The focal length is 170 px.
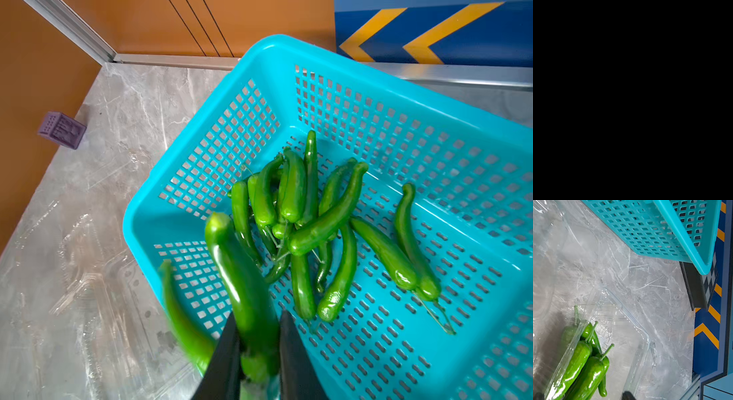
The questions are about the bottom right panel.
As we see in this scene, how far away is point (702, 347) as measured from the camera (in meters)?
0.696

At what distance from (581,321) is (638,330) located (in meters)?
0.146

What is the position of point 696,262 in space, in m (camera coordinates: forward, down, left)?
(0.239, -0.042, -0.072)

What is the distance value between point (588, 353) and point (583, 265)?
0.104m

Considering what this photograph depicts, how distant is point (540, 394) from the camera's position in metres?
0.083

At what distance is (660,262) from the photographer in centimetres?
40.0

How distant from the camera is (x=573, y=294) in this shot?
0.206 metres

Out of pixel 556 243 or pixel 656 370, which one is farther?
pixel 656 370

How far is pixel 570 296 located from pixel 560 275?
2.8cm

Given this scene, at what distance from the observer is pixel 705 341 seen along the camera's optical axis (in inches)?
27.20

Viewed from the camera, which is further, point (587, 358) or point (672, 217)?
point (587, 358)

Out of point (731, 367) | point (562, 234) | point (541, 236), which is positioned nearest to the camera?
point (541, 236)

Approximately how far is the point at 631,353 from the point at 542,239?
0.785 ft

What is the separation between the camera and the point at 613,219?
0.222m

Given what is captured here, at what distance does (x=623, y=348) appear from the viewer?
0.302m

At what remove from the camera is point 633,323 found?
0.325 metres

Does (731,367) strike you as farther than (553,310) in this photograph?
Yes

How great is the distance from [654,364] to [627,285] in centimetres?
18.9

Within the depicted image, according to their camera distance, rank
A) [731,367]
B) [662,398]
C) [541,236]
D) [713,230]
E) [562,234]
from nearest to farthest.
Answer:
1. [541,236]
2. [562,234]
3. [713,230]
4. [662,398]
5. [731,367]

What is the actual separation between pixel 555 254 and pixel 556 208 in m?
0.048

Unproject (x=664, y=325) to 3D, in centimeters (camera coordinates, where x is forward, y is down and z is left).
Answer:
(43.5, 5.7, -6.6)

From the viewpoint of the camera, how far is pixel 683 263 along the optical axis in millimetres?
496

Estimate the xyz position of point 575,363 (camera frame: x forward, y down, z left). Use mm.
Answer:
(182, 67, 64)
